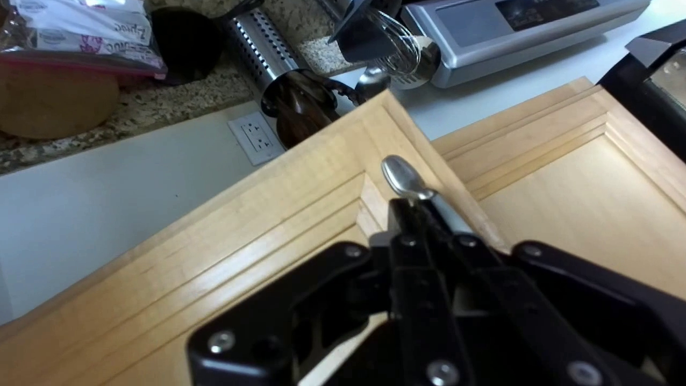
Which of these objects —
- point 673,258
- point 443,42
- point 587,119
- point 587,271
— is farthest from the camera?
point 443,42

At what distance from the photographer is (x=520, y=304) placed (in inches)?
3.56

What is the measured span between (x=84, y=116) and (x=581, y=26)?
3.514 feet

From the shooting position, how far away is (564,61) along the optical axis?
1.033 meters

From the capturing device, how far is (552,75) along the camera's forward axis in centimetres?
99.7

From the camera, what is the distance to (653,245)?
0.419 metres

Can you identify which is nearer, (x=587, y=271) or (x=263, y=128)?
(x=587, y=271)

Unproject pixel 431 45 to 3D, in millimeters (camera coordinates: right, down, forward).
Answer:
(167, -277, 738)

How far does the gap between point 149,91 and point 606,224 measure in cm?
73.3

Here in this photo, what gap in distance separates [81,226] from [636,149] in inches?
30.92

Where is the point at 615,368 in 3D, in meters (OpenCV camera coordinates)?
(0.054, 0.035, 0.077)

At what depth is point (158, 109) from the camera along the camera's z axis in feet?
2.369

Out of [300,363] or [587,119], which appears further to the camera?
[587,119]

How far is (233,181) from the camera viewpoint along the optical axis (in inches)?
28.02

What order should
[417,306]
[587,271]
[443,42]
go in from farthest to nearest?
[443,42], [587,271], [417,306]

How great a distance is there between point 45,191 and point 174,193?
7.58 inches

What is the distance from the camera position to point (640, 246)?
1.372ft

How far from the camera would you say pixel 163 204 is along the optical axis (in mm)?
665

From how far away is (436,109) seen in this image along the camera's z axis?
86.0 cm

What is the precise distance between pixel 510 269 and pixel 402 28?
2.170 ft

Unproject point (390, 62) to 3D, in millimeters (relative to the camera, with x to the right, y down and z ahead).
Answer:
(84, -232, 702)

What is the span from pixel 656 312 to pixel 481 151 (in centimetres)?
36.0

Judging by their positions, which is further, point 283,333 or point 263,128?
point 263,128
